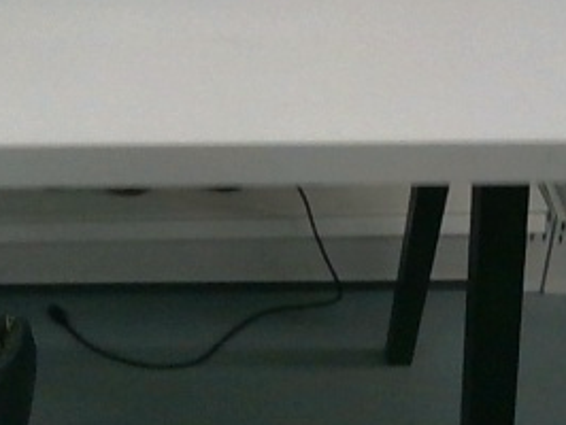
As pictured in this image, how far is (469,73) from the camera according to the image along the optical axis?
0.38m

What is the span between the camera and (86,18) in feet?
1.43

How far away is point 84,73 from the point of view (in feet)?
1.25

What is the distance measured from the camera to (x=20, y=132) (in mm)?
337

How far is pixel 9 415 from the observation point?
95mm

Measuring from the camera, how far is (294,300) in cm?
135.6

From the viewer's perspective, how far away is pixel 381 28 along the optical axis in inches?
16.54

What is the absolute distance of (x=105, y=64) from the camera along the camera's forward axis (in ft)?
1.27

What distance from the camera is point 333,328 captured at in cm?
130.4
